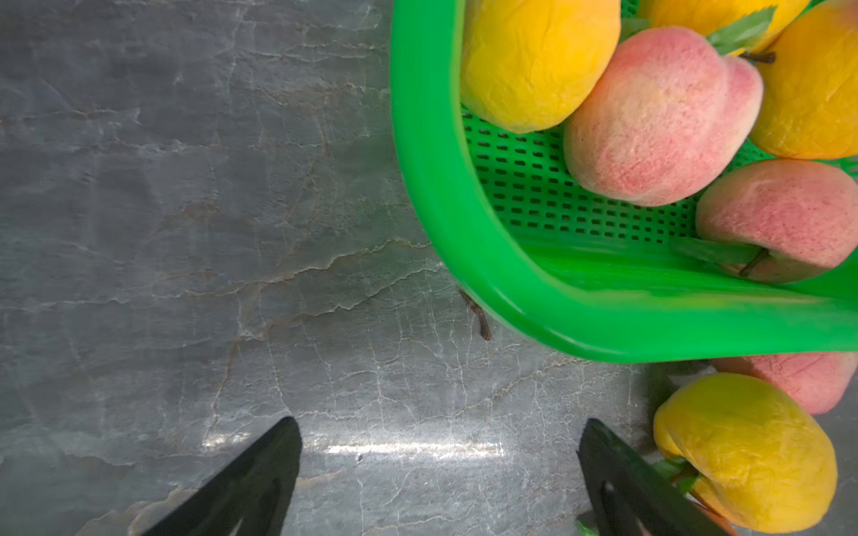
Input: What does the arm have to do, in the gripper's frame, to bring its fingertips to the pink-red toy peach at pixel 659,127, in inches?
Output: right by 3.7 inches, up by 3.1 inches, forward by 2.9 inches
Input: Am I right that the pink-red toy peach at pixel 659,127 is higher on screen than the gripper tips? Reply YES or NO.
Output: YES
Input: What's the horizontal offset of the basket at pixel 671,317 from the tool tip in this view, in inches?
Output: right by 2.7 inches
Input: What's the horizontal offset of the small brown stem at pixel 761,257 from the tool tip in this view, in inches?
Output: right by 7.9 inches
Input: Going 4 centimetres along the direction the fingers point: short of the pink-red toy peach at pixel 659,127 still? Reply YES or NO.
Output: YES
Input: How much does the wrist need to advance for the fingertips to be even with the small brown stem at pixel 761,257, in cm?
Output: approximately 10.3 centimetres
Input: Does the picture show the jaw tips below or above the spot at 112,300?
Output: below
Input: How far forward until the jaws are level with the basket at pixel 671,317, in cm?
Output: approximately 0.8 centimetres
